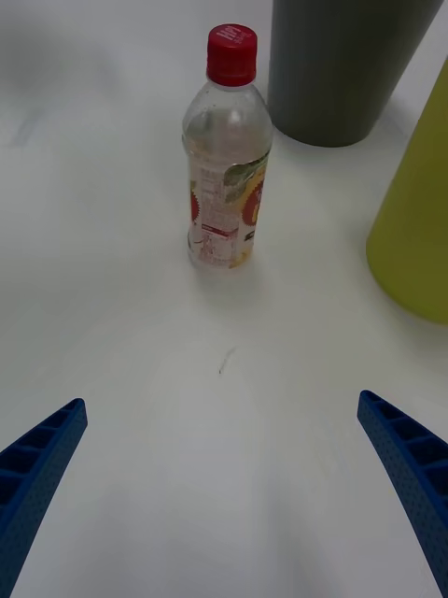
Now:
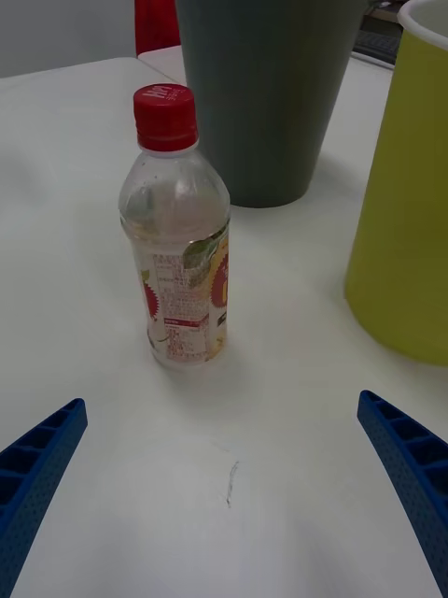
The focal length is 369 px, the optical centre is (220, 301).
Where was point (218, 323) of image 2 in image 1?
[246, 239]
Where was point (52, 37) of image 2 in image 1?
out of view
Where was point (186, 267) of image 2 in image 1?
[225, 184]
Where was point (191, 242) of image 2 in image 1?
[234, 164]
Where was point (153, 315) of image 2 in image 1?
[194, 219]
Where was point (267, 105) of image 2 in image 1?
[343, 42]
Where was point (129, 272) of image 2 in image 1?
[183, 181]
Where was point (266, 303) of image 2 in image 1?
[294, 233]
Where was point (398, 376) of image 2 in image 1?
[387, 318]
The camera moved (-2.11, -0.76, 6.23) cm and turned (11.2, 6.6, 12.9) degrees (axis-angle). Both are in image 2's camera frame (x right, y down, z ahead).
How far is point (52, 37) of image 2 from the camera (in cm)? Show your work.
In image 1: out of view, so can't triangulate
Depth by eye ≈ 136.9 cm
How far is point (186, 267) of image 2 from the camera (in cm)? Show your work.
In image 1: (225, 184)
Lens distortion: small
Corrected for the turn = (225, 184) rotated by (-11.2, -6.6, -12.9) degrees = (166, 265)
Shift in x = 166 − 186 = -20 px
Pixels from centre = 166 − 220 = -54 px
Depth = (focal length × move right − pixels from centre × move ahead) / shift = (369 × (-2.11) − (-54) × 6.23) / (-20) = (-778.59 − (-336.42)) / (-20) = -442.17 / (-20) = 22.1 cm
